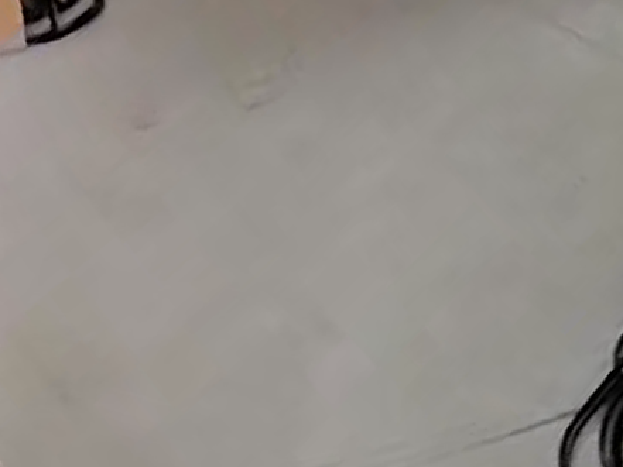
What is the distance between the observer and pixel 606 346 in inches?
64.52

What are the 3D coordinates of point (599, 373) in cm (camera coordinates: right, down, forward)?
(40.9, 19.9, 161.0)

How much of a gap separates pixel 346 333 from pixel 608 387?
0.486 metres

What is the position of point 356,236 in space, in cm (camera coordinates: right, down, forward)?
(8.3, 0.5, 208.3)

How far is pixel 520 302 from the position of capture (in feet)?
5.915

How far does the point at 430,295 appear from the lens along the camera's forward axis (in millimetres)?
1897

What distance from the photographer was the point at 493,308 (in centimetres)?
183.7

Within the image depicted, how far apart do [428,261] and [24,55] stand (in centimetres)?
119.4

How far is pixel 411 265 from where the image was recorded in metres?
1.982

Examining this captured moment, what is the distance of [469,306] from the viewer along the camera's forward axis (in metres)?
1.860

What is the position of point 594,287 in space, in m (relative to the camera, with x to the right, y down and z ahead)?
(0.436, 0.083, 1.753)

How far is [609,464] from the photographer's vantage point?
138.4cm

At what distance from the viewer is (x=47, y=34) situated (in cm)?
271.0

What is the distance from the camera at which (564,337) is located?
1700mm
